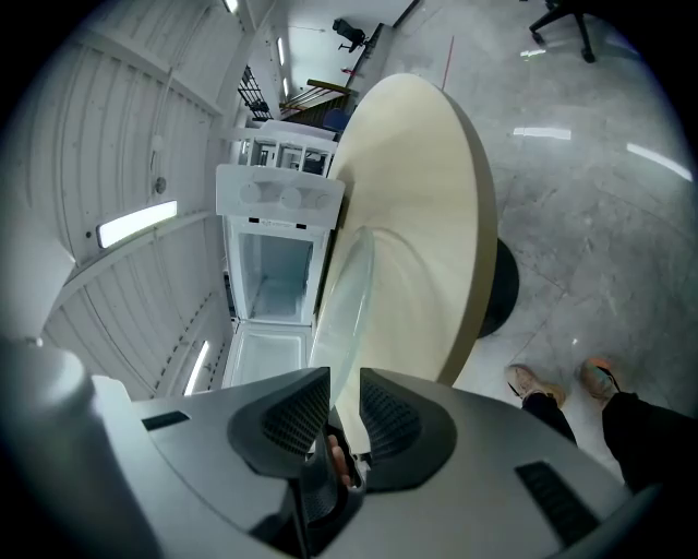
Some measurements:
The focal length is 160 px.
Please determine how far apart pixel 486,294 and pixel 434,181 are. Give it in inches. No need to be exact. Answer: roughly 4 in
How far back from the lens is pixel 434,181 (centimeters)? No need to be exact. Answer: roughly 11 cm
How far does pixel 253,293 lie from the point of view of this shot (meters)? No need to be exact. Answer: roughly 0.52 m
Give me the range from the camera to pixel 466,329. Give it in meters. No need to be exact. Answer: roughly 0.09 m
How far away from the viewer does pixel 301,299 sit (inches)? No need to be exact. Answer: roughly 24 in
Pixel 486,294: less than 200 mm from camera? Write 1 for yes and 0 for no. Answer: 1
